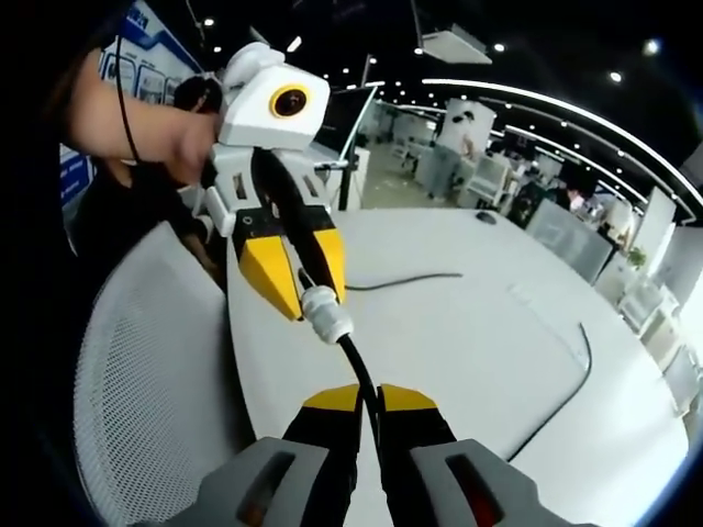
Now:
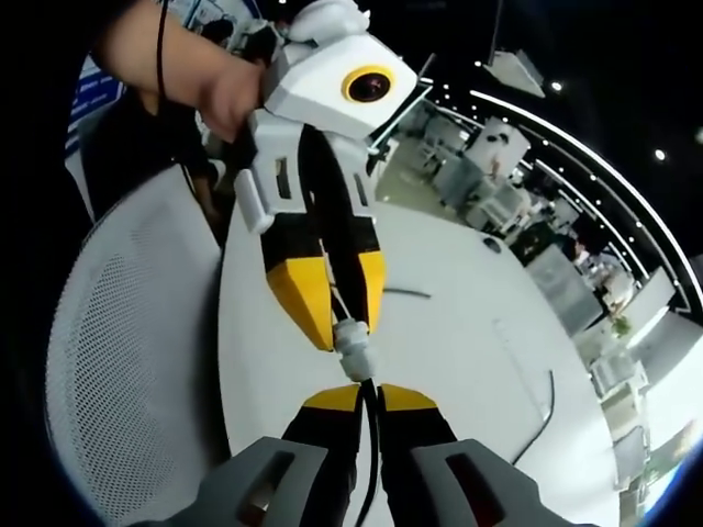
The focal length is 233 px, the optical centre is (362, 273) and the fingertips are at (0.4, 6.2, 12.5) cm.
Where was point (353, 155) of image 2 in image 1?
[300, 162]
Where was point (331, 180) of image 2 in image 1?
[282, 183]
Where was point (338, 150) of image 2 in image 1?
[286, 161]
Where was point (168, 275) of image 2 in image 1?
[179, 322]
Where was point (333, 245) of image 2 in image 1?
[291, 230]
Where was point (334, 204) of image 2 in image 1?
[287, 200]
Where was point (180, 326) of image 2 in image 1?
[200, 366]
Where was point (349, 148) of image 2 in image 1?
[297, 158]
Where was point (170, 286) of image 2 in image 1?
[183, 331]
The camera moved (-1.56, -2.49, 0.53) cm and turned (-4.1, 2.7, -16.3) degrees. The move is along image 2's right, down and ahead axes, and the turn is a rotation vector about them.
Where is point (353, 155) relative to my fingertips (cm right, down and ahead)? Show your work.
Match in image 1: (300, 162)
Lens distortion: too large to triangulate
Depth ≈ 14.0 cm
Right of the camera ≈ -0.6 cm
Down from the camera ≈ -7.8 cm
Offset = (right, down, depth) - fingertips = (-0.6, -7.8, 14.0) - (0.4, 6.2, 12.5) = (-1.0, -14.0, 1.5) cm
Between the fingers? no
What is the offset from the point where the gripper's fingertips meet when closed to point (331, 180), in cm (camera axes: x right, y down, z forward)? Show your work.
Match in image 1: (282, 183)
Lens distortion: too large to triangulate
Depth ≈ 13.3 cm
Right of the camera ≈ -1.9 cm
Down from the camera ≈ -5.7 cm
Offset = (right, down, depth) - fingertips = (-1.9, -5.7, 13.3) - (0.4, 6.2, 12.5) = (-2.3, -11.9, 0.8) cm
Between the fingers? no
